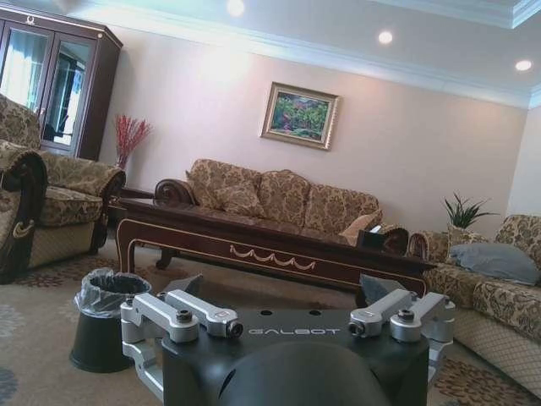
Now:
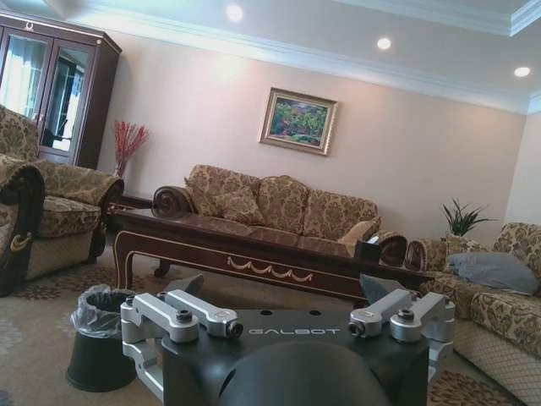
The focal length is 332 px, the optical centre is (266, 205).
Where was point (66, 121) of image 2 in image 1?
[67, 117]
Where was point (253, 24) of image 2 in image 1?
[254, 18]
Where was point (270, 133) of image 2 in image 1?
[271, 127]
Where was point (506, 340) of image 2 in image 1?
[509, 327]
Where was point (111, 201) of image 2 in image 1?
[112, 194]
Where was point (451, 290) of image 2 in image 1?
[453, 280]
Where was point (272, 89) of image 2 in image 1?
[273, 83]
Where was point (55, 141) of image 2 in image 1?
[56, 137]
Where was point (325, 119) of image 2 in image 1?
[326, 114]
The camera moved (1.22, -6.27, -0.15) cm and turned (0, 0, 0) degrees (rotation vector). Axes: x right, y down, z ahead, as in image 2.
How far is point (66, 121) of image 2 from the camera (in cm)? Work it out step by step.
In image 1: (67, 117)
Lens distortion: small
Without the rotation = (67, 117) rotated by (0, 0, 0) degrees = (67, 117)
Disparity in y = 117 - 121 = -4 px, too small to triangulate
Estimated depth ≈ 349.7 cm
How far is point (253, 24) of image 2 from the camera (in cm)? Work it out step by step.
In image 1: (254, 18)
Lens distortion: small
Without the rotation = (254, 18) rotated by (0, 0, 0) degrees = (254, 18)
Disparity in y = 18 - 24 = -6 px, too small to triangulate
Estimated depth ≈ 349.6 cm
